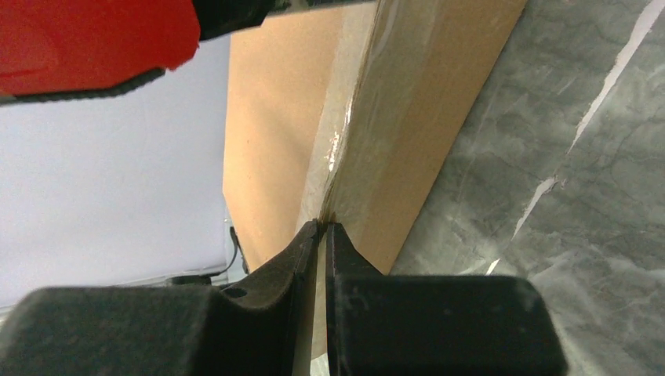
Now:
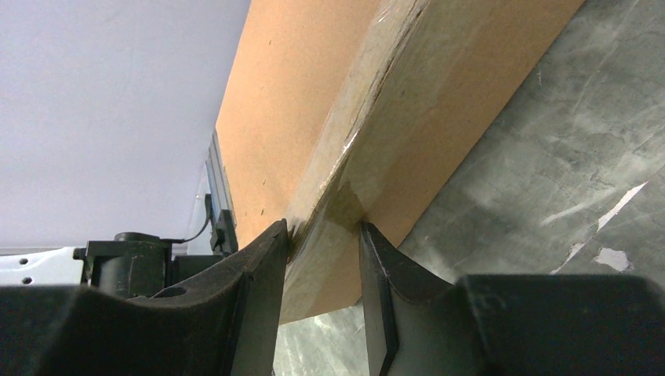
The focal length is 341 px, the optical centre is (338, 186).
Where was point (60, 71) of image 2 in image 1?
[88, 143]
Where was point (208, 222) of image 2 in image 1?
[237, 250]
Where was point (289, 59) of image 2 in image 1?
[262, 159]
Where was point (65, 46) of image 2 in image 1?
[88, 122]
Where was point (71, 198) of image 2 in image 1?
[120, 243]
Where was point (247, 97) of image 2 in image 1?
[240, 175]
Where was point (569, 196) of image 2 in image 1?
[463, 261]
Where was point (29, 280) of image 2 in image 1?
hidden
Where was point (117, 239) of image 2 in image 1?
[167, 284]
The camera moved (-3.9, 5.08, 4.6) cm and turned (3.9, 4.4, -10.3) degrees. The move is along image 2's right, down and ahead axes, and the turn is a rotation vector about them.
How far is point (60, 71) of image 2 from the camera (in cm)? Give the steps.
In image 1: (88, 143)
Lens distortion: small
Without the rotation = (88, 143) rotated by (-3.9, -4.4, 10.3) degrees = (59, 116)
Shift in y = 116 − 71 = 45 px
Pixels from centre = 116 − 186 = -70 px
Depth = (focal length × move down − pixels from centre × move ahead) / shift = (341 × 5.08 − (-70) × 4.6) / 45 = (1732.28 − (-322)) / 45 = 2054.28 / 45 = 45.7 cm
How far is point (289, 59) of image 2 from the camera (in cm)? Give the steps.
In image 1: (262, 159)
Lens distortion: small
Without the rotation = (262, 159) rotated by (-3.9, -4.4, 10.3) degrees = (239, 166)
Shift in y = 166 − 59 = 107 px
Pixels from centre = 166 − 186 = -20 px
Depth = (focal length × move down − pixels from centre × move ahead) / shift = (341 × 5.08 − (-20) × 4.6) / 107 = (1732.28 − (-92)) / 107 = 1824.28 / 107 = 17.0 cm
